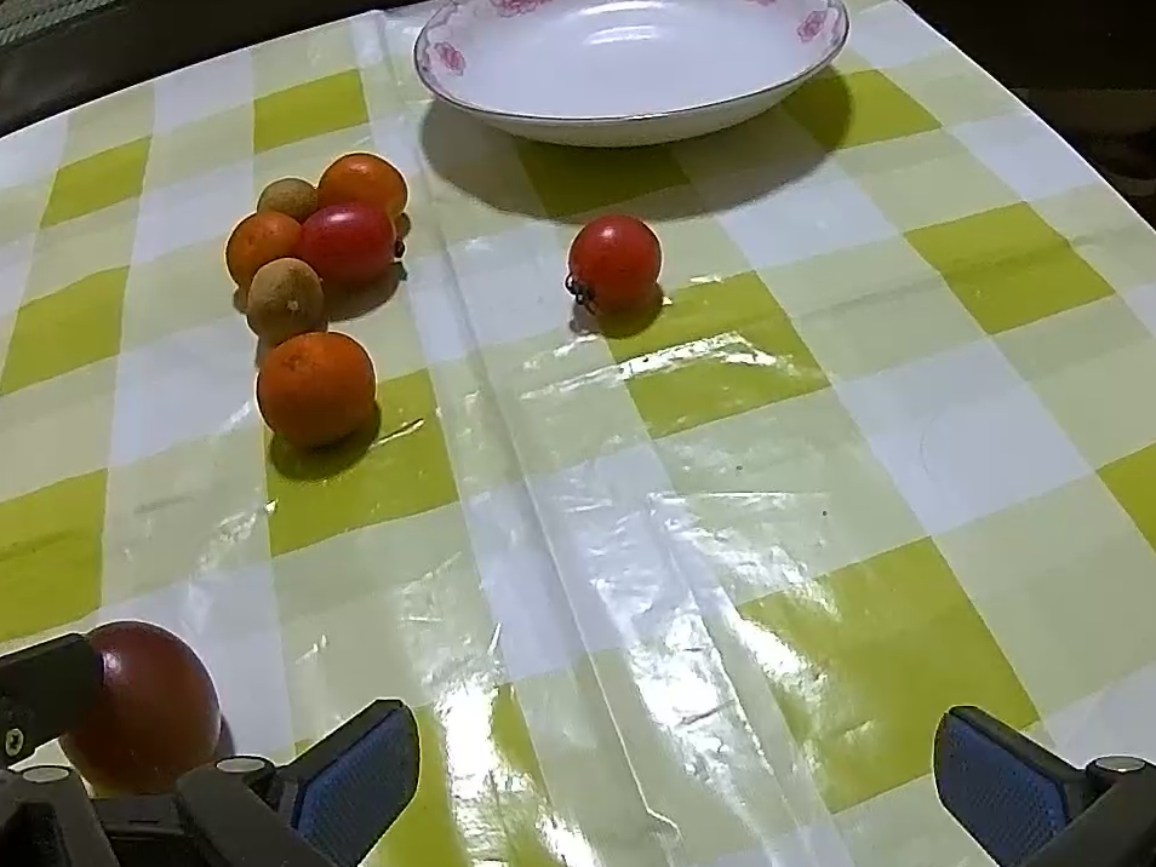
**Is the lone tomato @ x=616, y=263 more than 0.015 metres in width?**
Yep

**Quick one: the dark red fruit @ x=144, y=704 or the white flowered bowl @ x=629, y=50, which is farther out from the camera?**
white flowered bowl

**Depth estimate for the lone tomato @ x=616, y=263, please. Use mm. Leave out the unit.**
268

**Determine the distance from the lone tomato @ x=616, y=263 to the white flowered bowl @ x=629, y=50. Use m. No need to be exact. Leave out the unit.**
0.17

